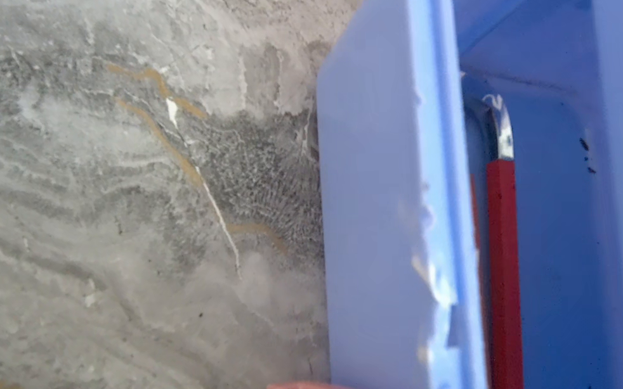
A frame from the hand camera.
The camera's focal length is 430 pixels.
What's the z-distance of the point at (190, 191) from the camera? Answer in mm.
131 mm
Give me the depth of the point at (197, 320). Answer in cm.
12.4 cm
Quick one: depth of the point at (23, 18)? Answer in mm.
126 mm
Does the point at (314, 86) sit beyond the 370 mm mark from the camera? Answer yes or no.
No
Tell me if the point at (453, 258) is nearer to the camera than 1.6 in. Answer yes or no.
No
